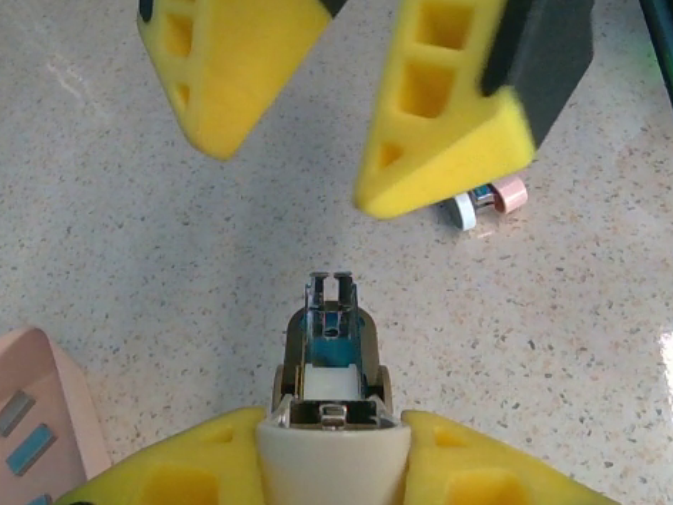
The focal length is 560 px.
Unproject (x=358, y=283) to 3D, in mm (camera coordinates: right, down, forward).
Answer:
(13, 18, 332)

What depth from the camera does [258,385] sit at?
31.0cm

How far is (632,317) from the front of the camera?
11.27 inches

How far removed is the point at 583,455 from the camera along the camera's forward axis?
0.257 meters

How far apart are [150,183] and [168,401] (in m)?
0.178

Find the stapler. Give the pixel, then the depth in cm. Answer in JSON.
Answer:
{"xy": [327, 367], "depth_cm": 13.5}

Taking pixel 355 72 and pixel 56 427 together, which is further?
pixel 355 72

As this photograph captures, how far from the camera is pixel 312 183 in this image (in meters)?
0.384

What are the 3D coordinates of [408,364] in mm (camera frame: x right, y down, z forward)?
(38, 60, 298)

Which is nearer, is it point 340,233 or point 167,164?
point 340,233

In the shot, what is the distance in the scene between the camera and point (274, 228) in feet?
1.209

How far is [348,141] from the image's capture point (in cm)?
39.8

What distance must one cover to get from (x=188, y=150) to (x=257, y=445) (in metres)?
0.382

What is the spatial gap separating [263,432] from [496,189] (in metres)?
0.270

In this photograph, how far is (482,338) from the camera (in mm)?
297

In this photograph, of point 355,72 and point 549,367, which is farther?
point 355,72

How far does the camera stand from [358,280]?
1.094 ft

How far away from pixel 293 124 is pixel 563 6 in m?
0.333
